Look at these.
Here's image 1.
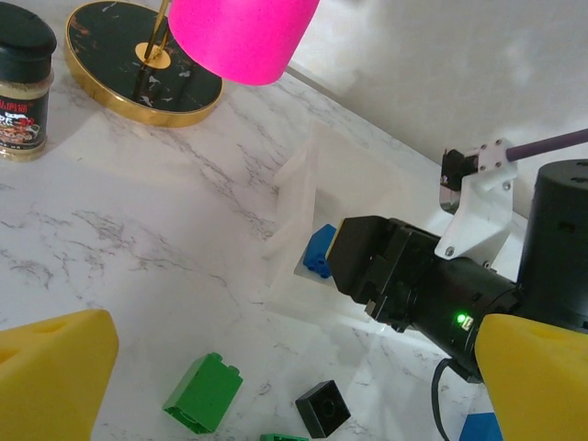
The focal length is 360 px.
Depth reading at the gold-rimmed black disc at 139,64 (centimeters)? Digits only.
35.4

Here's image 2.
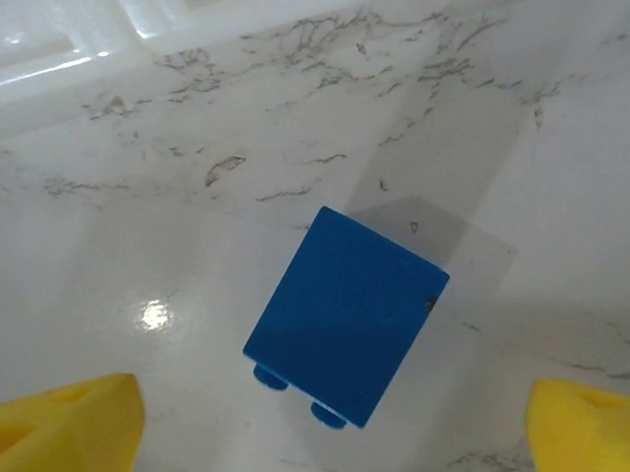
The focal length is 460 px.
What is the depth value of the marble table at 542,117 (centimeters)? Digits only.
12.1

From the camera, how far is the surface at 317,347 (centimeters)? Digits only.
10.5

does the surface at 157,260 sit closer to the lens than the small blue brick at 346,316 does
no

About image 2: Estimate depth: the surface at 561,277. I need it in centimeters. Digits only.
11.9

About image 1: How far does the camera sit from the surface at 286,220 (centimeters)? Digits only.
34.8

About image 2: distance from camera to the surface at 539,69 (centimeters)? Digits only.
12.1

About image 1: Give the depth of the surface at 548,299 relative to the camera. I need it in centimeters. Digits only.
14.8

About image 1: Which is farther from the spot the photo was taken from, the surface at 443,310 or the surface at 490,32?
surface at 490,32

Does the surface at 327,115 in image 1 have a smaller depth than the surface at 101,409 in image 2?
no

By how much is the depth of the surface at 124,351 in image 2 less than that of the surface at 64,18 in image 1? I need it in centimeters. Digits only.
21.0

